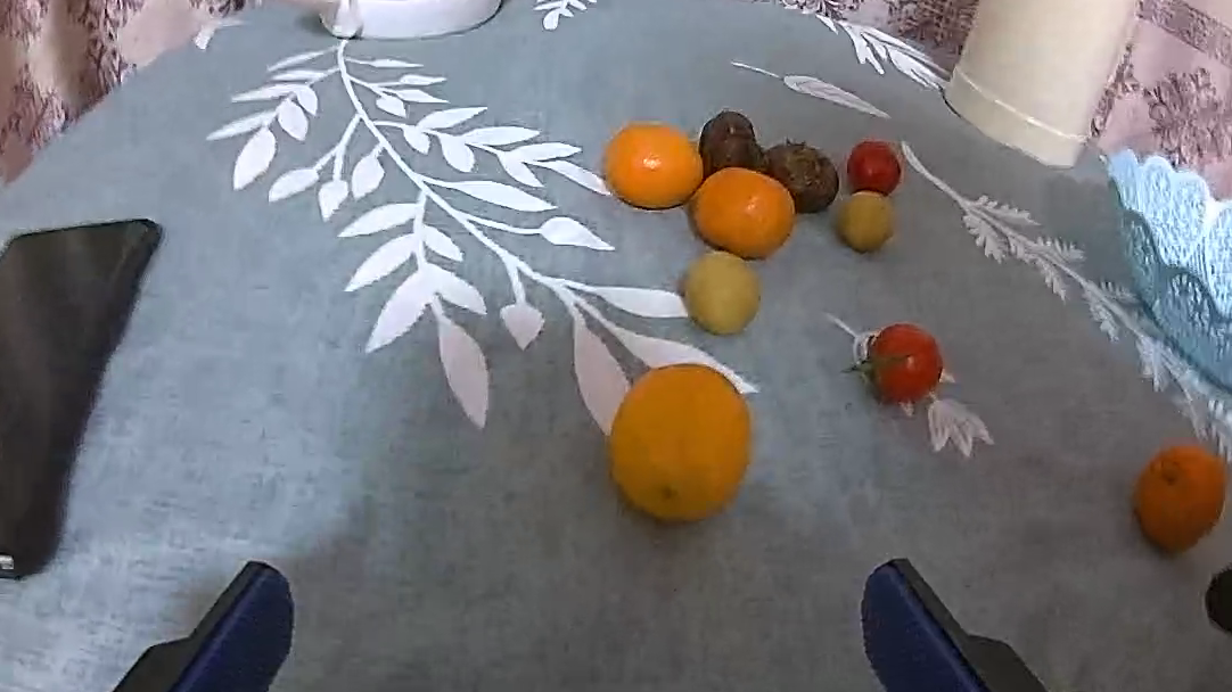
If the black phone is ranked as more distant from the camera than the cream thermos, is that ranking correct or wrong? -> wrong
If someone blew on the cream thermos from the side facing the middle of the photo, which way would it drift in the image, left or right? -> right
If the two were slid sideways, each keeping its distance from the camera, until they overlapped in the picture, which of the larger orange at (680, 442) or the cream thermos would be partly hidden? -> the cream thermos
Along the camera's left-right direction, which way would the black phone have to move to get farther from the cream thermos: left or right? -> left
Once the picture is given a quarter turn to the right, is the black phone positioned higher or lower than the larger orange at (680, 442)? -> higher
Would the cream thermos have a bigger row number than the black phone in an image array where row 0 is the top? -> no
